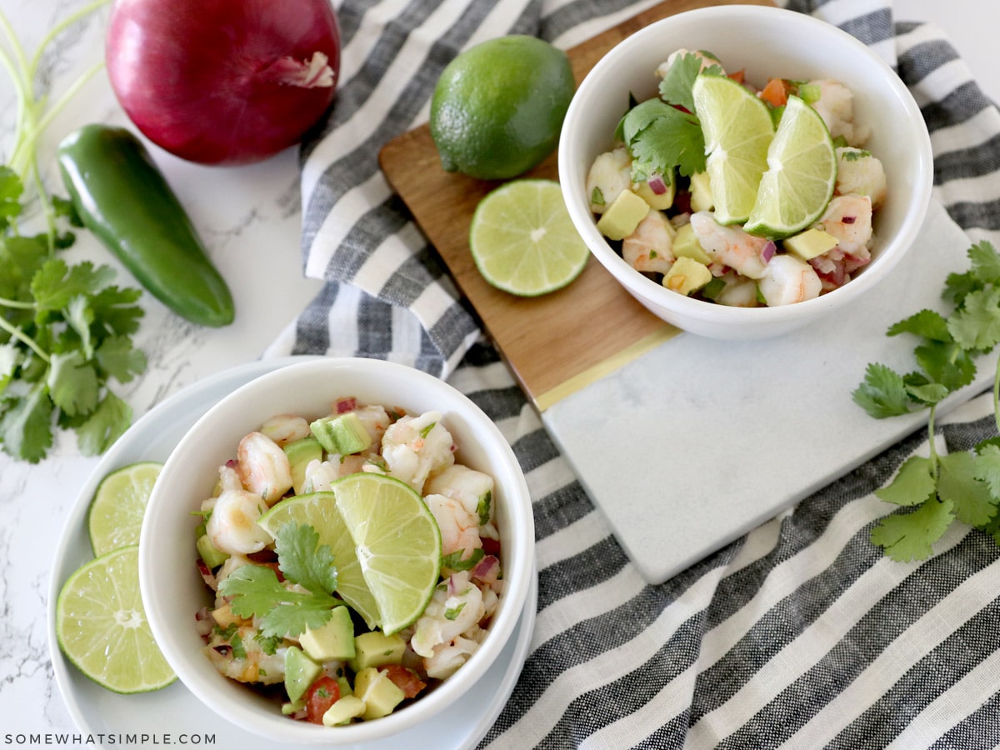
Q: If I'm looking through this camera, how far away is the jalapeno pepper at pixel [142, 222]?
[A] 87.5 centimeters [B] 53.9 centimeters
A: [B]
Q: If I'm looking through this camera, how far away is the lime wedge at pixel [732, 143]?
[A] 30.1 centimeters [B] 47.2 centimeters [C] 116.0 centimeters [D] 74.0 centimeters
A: [B]
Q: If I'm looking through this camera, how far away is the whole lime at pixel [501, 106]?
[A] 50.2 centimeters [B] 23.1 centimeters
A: [A]
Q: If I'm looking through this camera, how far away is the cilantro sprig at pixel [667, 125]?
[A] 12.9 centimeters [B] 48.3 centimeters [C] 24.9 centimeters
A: [B]
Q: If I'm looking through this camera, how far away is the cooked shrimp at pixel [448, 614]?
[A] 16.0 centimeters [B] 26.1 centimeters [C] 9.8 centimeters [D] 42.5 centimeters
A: [D]
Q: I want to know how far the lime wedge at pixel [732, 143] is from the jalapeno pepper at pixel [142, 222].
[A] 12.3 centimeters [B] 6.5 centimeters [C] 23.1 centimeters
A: [C]
